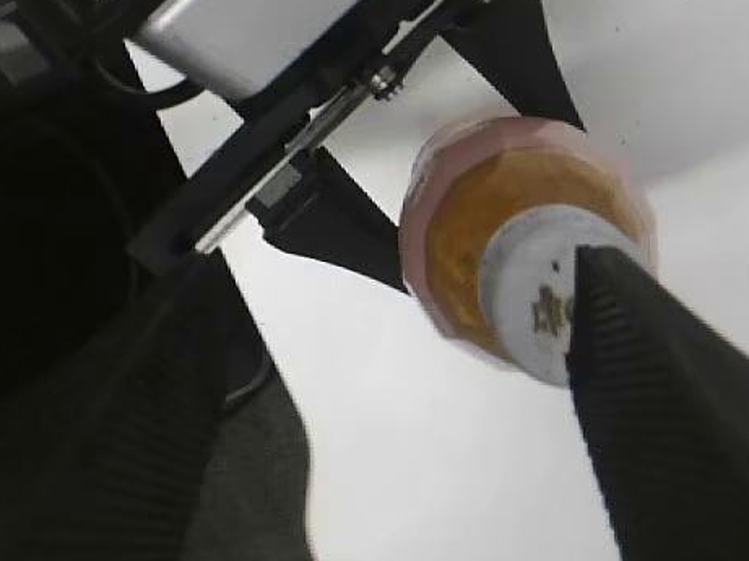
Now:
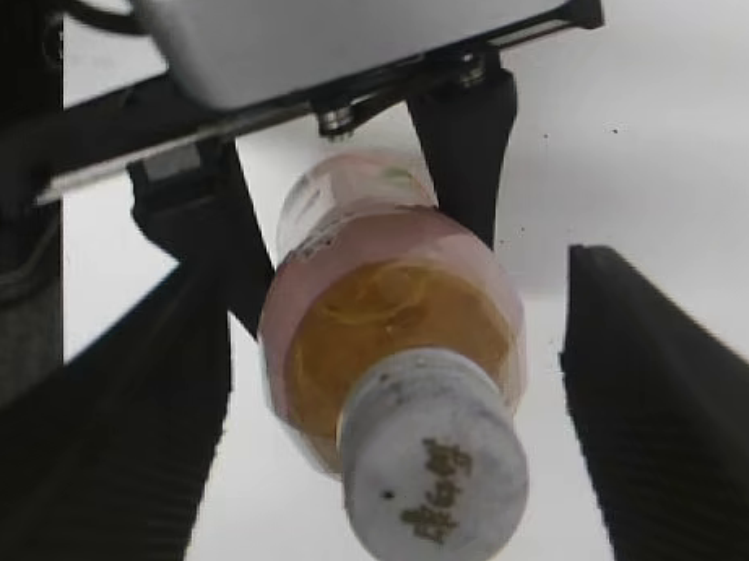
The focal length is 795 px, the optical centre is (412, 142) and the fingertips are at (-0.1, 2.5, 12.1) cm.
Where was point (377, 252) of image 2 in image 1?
[464, 165]
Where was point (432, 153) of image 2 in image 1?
[490, 73]
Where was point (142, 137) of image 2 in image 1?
[245, 174]
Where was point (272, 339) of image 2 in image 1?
[414, 278]
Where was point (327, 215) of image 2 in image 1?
[424, 165]
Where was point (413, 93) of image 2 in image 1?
[441, 29]
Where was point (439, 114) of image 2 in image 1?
[477, 37]
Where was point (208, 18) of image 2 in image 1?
[203, 28]
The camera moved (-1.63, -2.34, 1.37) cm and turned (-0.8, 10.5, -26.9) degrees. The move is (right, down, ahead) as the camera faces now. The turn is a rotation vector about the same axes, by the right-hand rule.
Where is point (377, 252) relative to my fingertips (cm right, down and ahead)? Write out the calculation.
Match in image 1: (464, 165)
Lens distortion: small
Corrected for the turn = (464, 165) rotated by (0.8, -10.5, 26.9) degrees = (310, 142)
Shift in y = 142 − 252 = -110 px
Pixels from centre = 142 − 142 = 0 px
Depth = (focal length × move down − pixels from centre × move ahead) / shift = (795 × (-2.34) − 0 × 1.37) / (-110) = (-1860.3 − 0) / (-110) = -1860.3 / (-110) = 16.9 cm
Right of the camera = (x − centre x) × depth / focal length = (377 − 412) × 16.9 / 795 = -0.7 cm
Down from the camera = (y − centre y) × depth / focal length = (252 − 142) × 16.9 / 795 = 2.3 cm
From the fingertips = (right, down, depth) − fingertips = (-0.7, 2.3, 16.9) − (-0.1, 2.5, 12.1) = (-0.6, -0.2, 4.8) cm
Between the fingers? no
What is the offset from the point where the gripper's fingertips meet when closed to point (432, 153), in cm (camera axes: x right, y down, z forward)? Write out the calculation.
Match in image 1: (490, 73)
Lens distortion: small
Corrected for the turn = (490, 73) rotated by (0.8, -10.5, 26.9) degrees = (375, 72)
Shift in y = 72 − 153 = -81 px
Pixels from centre = 72 − 142 = -70 px
Depth = (focal length × move down − pixels from centre × move ahead) / shift = (795 × (-2.34) − (-70) × 1.37) / (-81) = (-1860.3 − (-95.9)) / (-81) = -1764.4 / (-81) = 21.8 cm
Right of the camera = (x − centre x) × depth / focal length = (432 − 412) × 21.8 / 795 = 0.5 cm
Down from the camera = (y − centre y) × depth / focal length = (153 − 142) × 21.8 / 795 = 0.3 cm
From the fingertips = (right, down, depth) − fingertips = (0.5, 0.3, 21.8) − (-0.1, 2.5, 12.1) = (0.6, -2.2, 9.7) cm
Between the fingers? no
